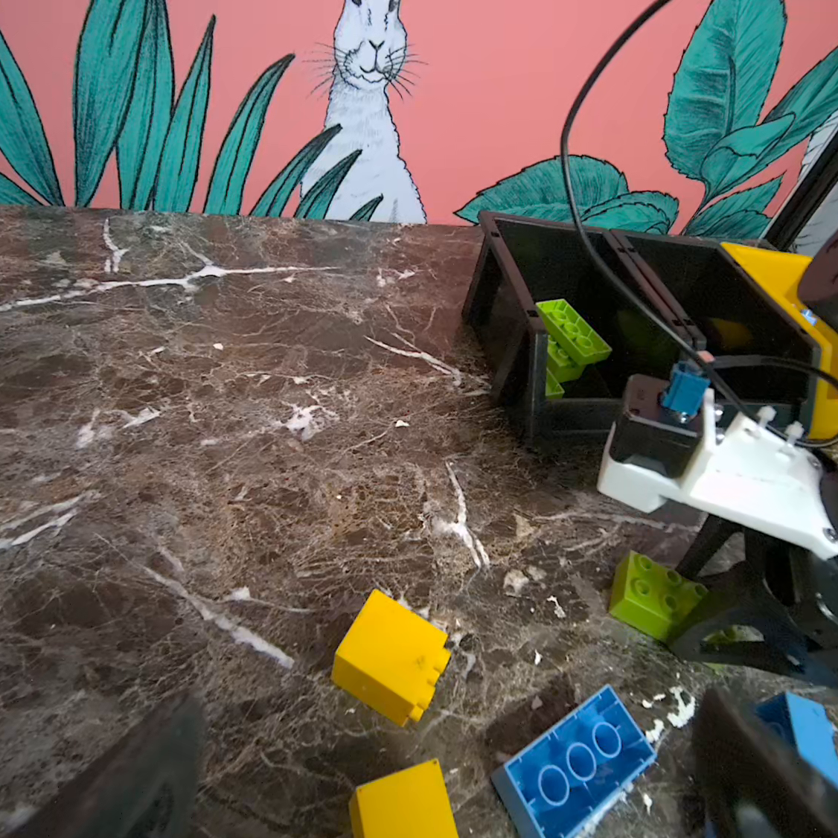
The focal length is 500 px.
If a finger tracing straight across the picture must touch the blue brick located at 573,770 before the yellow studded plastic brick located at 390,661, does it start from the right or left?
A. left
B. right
B.
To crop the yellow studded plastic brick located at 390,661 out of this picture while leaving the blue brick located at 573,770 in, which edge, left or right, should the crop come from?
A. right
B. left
B.
